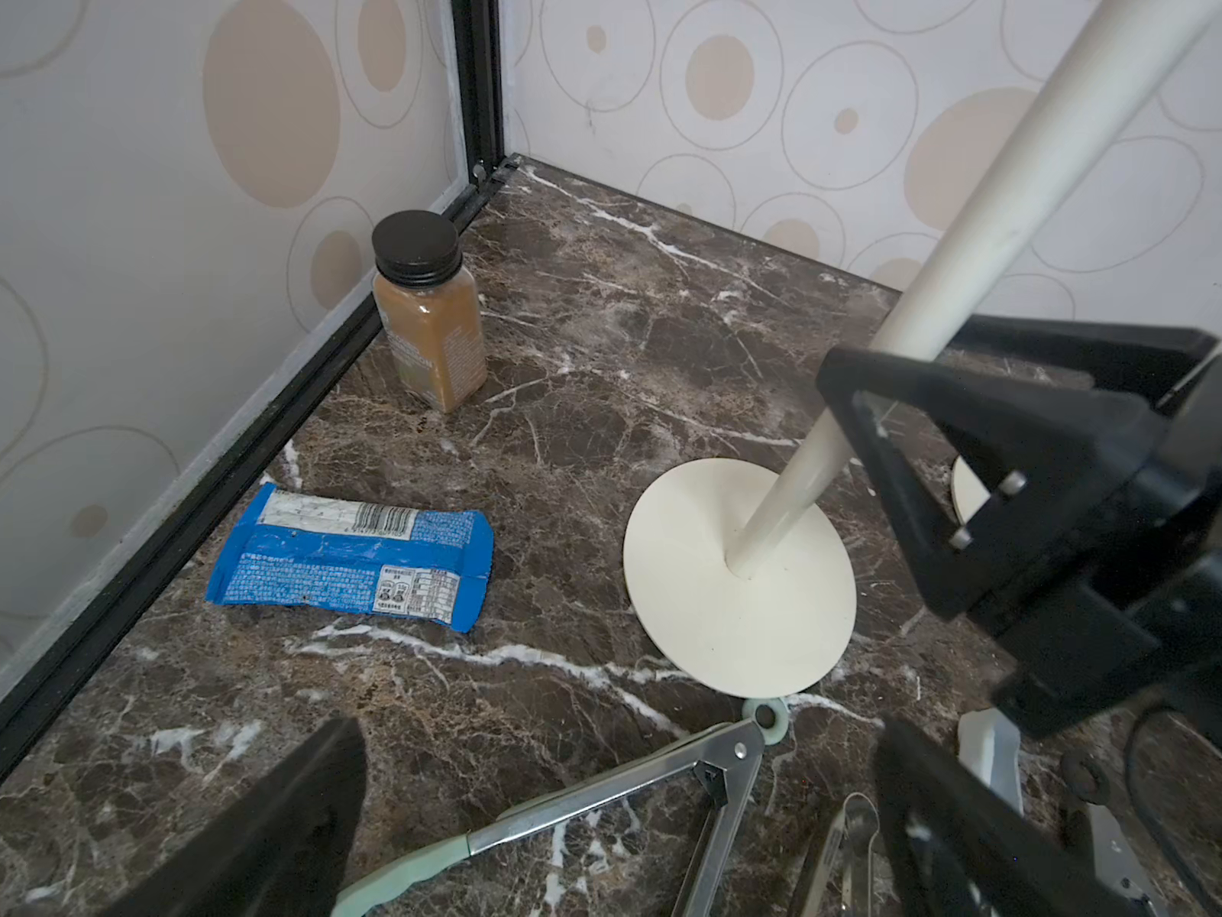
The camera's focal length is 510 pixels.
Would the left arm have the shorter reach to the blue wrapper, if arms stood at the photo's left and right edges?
Yes
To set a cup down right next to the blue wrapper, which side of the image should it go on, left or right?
Left
